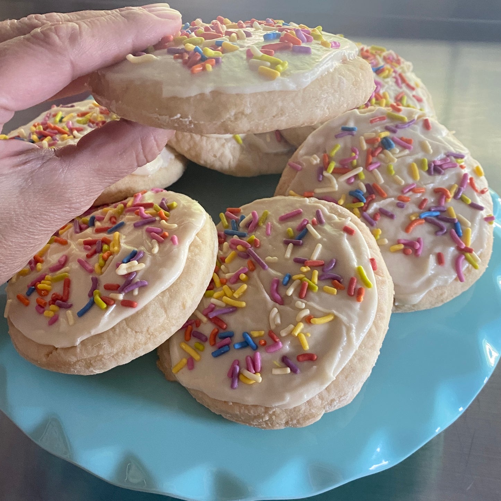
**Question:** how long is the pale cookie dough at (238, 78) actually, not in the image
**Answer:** 3.5 inches or so.

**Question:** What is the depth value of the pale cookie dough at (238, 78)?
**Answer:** 8.9 inches, roughly.

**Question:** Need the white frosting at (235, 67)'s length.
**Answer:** 3.1 inches end to end.

